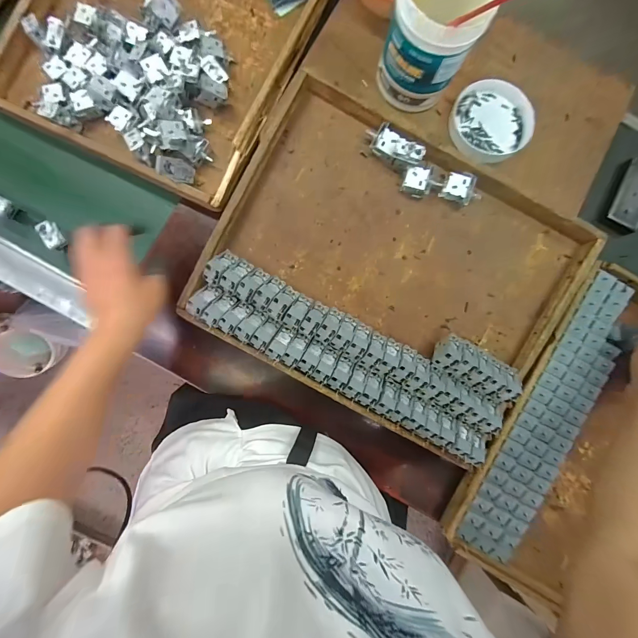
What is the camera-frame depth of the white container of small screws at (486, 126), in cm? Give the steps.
Opposite edges: (448, 120), (535, 120)
Physical span across the line of sight ≈ 13.8 cm
Span in the image = 535 - 448 = 87 px
Focal length ≈ 310 px
Distance from the camera = focal length × physical span / span in the image = 310 × 13.8 / 87 = 49.2 cm
